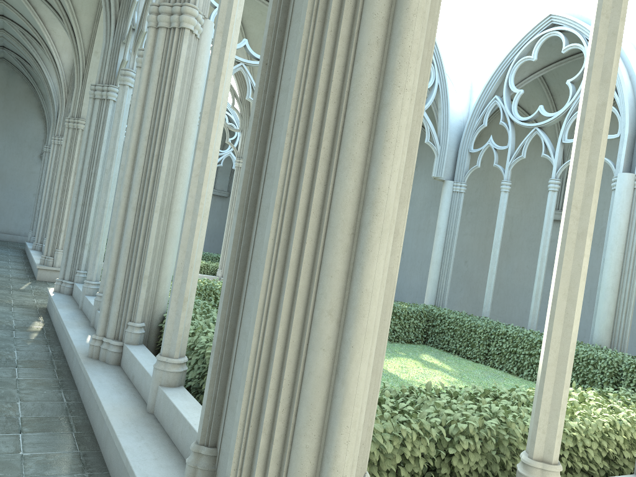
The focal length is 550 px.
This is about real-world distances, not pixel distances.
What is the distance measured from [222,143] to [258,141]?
26.4 metres

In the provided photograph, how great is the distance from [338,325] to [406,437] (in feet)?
4.51

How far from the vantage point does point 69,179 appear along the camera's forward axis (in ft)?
44.5

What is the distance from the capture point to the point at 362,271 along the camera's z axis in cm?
222

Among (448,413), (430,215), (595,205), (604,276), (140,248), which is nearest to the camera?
(595,205)

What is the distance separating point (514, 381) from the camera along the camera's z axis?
9780 millimetres

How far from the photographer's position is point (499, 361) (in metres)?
10.7

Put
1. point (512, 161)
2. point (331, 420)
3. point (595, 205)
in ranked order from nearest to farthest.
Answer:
point (331, 420) < point (595, 205) < point (512, 161)

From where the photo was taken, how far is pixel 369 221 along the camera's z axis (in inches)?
87.6

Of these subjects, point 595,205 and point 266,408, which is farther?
point 595,205

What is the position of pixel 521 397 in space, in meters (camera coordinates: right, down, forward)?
(1.59, 1.24, 4.29)

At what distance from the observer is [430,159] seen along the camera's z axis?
21437 millimetres

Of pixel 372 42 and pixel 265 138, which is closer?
pixel 372 42

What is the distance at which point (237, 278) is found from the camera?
2656mm

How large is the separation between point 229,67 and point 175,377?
8.16 feet

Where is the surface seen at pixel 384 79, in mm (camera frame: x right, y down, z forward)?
(273, -657, 2272)

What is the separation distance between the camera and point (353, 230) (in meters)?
2.27

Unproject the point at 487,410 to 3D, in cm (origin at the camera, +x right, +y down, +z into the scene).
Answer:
(117, 118, 378)

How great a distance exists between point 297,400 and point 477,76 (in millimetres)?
15530

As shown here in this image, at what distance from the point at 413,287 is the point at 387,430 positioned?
59.9ft

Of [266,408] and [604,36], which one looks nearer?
[266,408]

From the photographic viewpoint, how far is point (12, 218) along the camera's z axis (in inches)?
958

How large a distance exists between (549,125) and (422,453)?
10.1 metres
